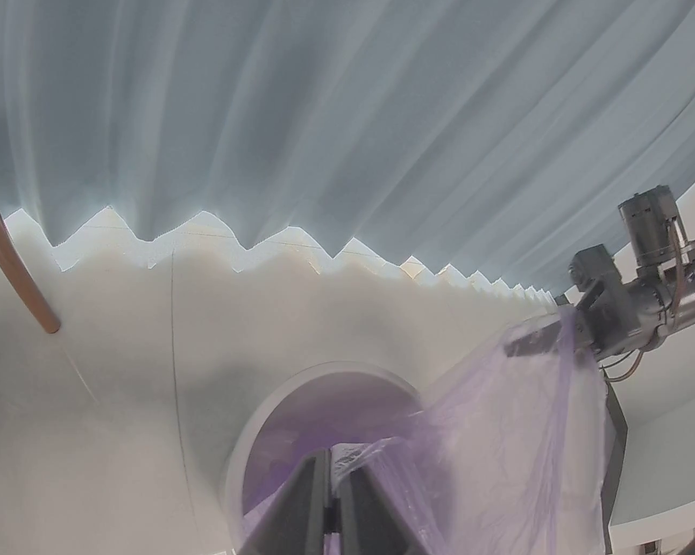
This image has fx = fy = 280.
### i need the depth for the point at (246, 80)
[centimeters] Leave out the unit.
36.0

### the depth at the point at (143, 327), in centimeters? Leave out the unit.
37.1

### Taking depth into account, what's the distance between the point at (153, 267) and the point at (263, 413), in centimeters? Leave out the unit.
40.9

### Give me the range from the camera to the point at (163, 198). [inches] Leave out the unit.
15.3

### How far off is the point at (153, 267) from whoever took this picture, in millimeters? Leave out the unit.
441

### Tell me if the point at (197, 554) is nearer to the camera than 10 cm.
no

